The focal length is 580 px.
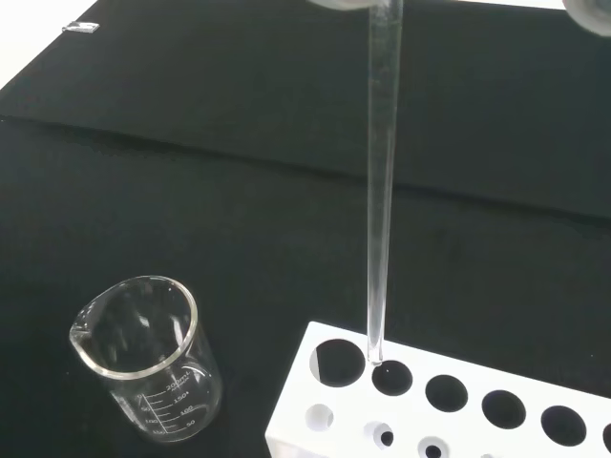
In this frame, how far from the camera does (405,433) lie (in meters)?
0.296

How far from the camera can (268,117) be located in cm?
61.5

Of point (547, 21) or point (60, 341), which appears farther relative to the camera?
point (547, 21)

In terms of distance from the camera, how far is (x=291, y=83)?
653mm

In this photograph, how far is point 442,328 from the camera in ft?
1.421

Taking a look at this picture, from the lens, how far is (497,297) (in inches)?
17.65

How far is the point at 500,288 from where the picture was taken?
454 millimetres

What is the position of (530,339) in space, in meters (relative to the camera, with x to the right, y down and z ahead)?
(0.160, 0.079, 0.423)

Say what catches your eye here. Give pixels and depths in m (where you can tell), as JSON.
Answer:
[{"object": "glass rod", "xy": [382, 182]}, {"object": "white rack", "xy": [449, 402], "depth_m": 0.320}]

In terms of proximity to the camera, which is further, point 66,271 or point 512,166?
point 512,166

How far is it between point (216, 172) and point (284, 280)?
0.150 m

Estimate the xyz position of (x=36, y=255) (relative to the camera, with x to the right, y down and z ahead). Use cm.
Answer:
(-23.4, 2.2, 50.7)

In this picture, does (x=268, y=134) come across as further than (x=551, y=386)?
Yes

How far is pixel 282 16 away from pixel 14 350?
20.27 inches

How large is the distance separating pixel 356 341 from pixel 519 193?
0.863 ft

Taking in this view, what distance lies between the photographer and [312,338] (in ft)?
1.100

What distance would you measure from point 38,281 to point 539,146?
465 mm

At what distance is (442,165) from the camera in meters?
0.549
